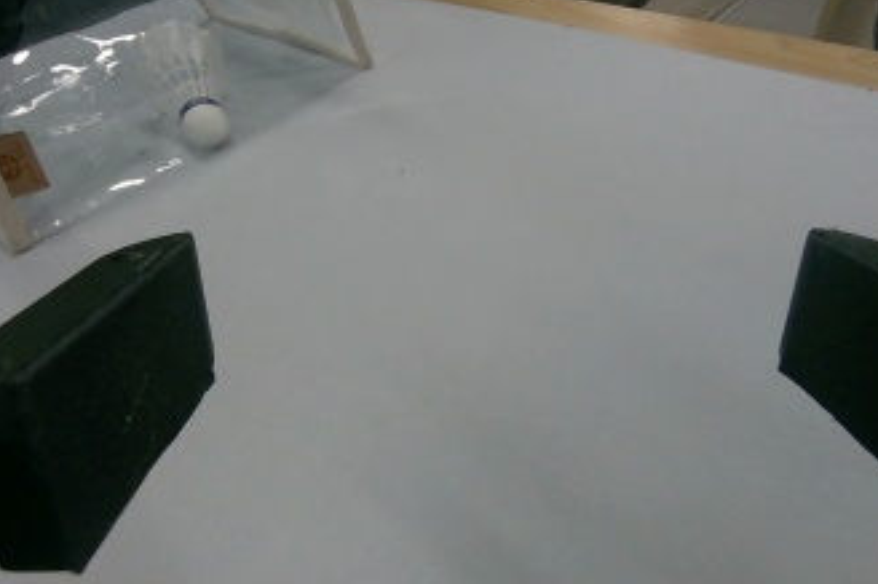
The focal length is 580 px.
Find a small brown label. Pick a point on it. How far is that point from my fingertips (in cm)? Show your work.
Where the fingertips would meet: at (500, 296), depth ≈ 11.2 cm
Small brown label: at (9, 162), depth ≈ 28.5 cm
Ahead = object depth − fingertip depth = 28.5 − 11.2 = 17.3 cm
Right of the fingertips ≈ -22.8 cm
Down from the fingertips ≈ -5.6 cm
Total distance = √(ahead² + right² + down²) = √(17.3² + (-22.8)² + (-5.6)²) = 29.2 cm
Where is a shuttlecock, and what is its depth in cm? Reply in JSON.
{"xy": [191, 81], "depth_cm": 35.3}
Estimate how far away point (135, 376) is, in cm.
7.0
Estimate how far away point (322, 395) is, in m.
0.221
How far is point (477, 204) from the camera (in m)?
0.294
